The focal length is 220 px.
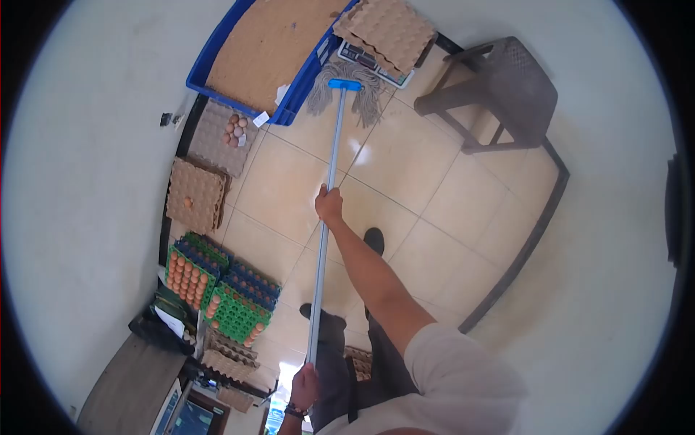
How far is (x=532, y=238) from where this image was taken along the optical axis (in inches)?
39.98

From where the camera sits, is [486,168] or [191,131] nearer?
[191,131]

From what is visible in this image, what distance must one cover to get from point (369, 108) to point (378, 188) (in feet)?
1.17

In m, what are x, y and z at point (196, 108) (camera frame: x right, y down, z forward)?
(-0.666, -0.471, 0.785)

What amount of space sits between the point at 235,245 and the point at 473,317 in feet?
5.03

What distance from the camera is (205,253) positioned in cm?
96.7

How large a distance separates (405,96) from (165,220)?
136.3 centimetres

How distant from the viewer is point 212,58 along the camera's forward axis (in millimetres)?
633

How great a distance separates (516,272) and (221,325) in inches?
66.64

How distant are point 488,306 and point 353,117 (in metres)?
1.34

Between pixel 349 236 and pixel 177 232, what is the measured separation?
1093 millimetres

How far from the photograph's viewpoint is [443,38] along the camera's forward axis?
28.32 inches

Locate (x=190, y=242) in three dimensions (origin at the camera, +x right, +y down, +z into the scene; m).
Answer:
(-0.749, 0.156, 0.916)

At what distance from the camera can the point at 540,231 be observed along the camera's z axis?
91.1 cm

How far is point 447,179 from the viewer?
967 mm

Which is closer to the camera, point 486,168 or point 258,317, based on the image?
point 258,317

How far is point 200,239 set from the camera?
979 mm

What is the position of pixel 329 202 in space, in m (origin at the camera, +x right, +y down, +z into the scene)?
(-0.030, -0.020, 0.559)

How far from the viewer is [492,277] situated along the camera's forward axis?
1.14 metres

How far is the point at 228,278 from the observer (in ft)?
3.00
